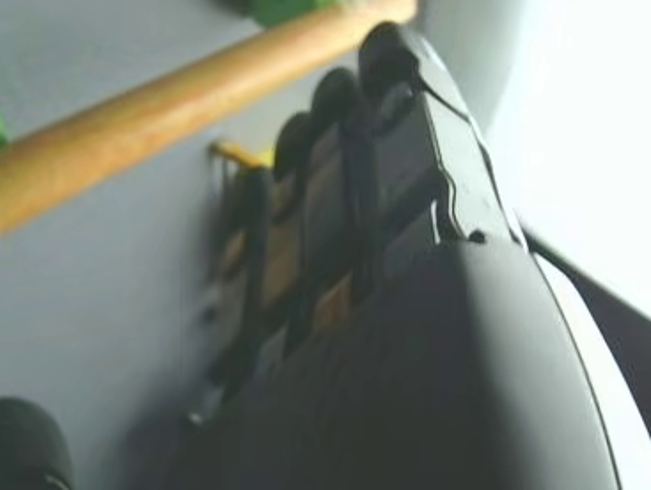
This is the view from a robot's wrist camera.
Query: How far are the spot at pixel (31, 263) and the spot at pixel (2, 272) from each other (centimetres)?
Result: ~1.8 centimetres.
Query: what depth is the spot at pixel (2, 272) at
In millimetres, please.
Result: ~357 millimetres.
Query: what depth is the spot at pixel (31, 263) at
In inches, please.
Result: ~14.5 inches.
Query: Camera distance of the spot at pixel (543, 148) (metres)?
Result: ~0.556 metres.
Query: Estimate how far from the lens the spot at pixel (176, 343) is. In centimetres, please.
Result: ~58.4 centimetres.
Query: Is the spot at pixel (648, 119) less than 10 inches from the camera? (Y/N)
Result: N.
